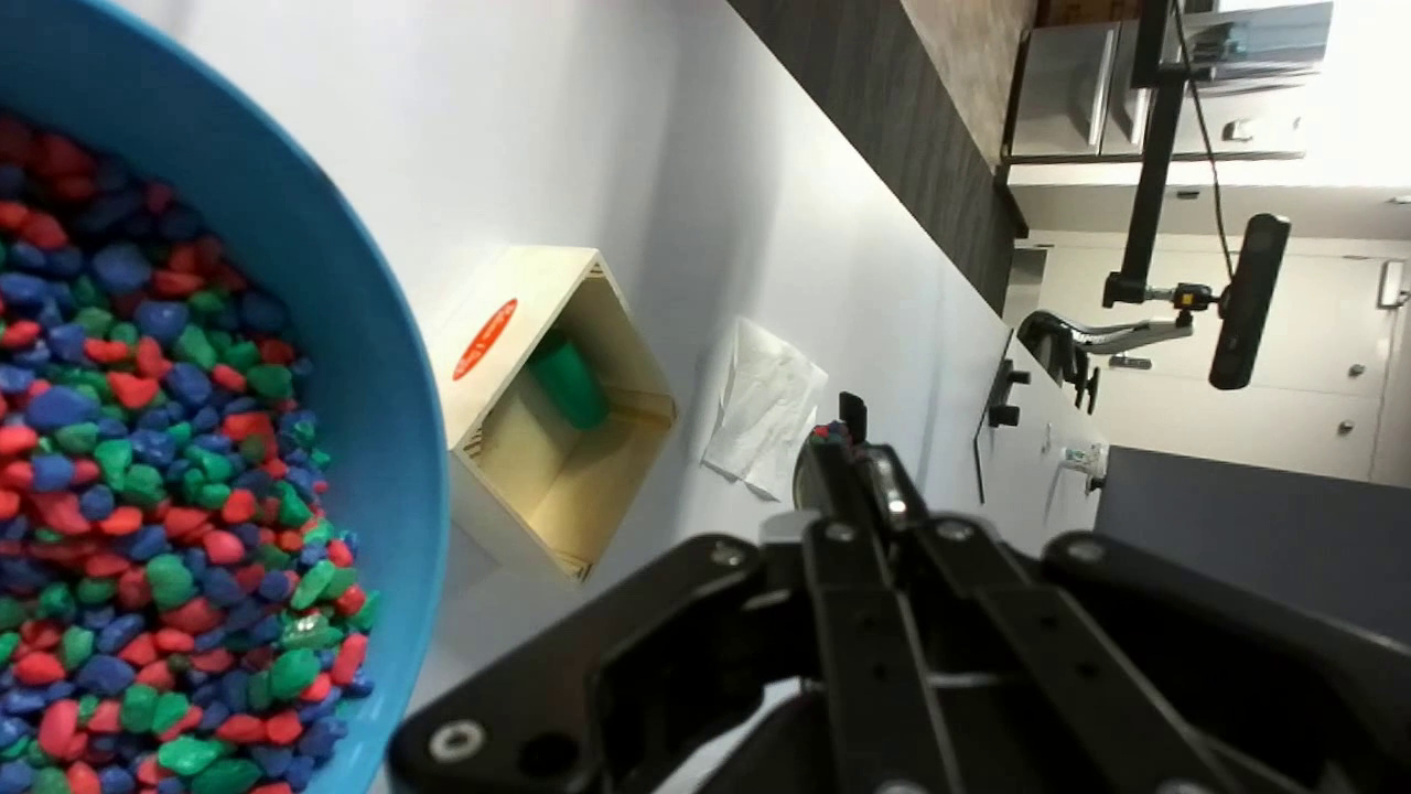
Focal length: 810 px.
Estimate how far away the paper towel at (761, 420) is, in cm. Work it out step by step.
Physical size ≈ 12.8 cm
Edges: (744, 480), (784, 341)
Apparent size = √((784 - 744)² + (480 - 341)²) = 145 px
Depth = focal length · physical size / apparent size = 810 · 12.8 / 145 = 71.5 cm
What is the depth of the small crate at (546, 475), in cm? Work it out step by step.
Physical size ≈ 18.1 cm
Edges: (534, 247), (580, 581)
Apparent size = √((580 - 534)² + (581 - 247)²) = 337 px
Depth = focal length · physical size / apparent size = 810 · 18.1 / 337 = 43.5 cm
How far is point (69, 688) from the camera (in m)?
0.144
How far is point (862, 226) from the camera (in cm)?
85.1
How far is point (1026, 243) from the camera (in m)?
4.976
